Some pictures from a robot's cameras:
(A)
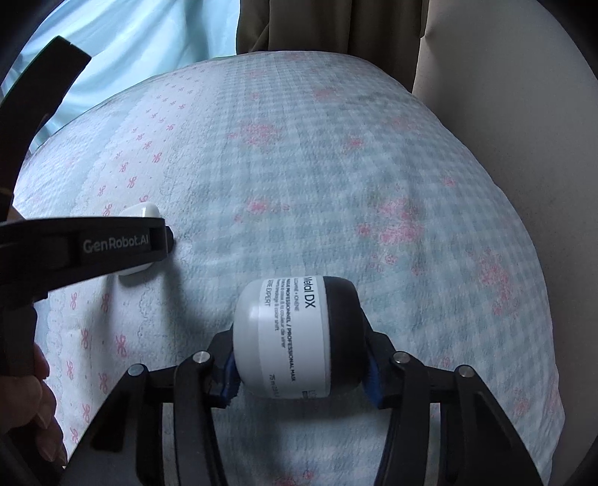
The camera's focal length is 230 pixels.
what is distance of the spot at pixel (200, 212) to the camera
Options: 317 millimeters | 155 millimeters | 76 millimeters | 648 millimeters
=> 155 millimeters
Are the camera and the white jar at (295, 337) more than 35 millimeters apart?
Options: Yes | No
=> Yes
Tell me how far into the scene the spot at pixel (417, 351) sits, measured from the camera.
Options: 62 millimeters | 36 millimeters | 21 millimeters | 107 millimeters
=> 107 millimeters
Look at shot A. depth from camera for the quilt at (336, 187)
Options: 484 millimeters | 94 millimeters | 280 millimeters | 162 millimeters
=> 162 millimeters
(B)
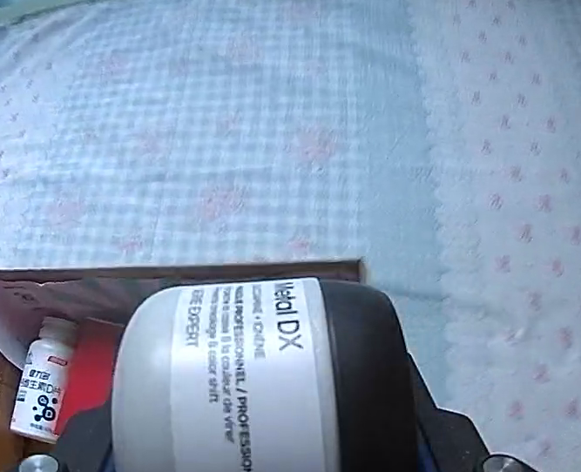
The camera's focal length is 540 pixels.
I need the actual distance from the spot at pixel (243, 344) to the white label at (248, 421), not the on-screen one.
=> 11 millimeters.
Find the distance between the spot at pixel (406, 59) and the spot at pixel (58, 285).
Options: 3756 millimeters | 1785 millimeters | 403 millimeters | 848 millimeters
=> 403 millimeters
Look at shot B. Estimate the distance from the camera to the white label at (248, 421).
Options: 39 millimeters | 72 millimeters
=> 72 millimeters
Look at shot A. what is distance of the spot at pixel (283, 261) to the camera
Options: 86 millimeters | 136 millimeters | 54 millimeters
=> 136 millimeters
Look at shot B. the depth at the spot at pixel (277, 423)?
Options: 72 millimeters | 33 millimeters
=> 72 millimeters
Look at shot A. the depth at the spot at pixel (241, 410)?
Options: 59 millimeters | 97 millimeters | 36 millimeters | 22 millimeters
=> 97 millimeters
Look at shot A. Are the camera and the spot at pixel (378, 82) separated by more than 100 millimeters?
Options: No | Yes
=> Yes
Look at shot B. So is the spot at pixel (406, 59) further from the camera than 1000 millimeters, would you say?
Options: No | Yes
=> No
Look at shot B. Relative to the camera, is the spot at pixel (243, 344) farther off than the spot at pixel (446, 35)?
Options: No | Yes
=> No
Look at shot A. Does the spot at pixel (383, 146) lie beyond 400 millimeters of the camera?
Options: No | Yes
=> No
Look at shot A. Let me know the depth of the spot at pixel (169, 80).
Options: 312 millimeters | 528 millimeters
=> 312 millimeters
